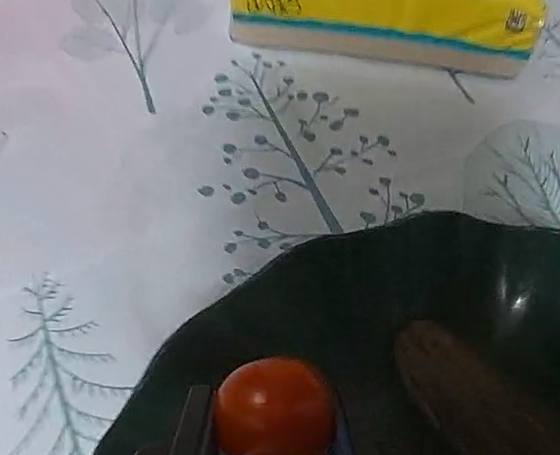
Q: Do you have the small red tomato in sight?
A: yep
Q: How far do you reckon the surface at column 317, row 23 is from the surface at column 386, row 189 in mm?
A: about 78mm
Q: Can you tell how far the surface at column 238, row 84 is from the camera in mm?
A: about 221mm
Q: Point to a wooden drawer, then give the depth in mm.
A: no wooden drawer in view
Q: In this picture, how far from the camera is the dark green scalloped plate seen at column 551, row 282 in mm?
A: about 161mm
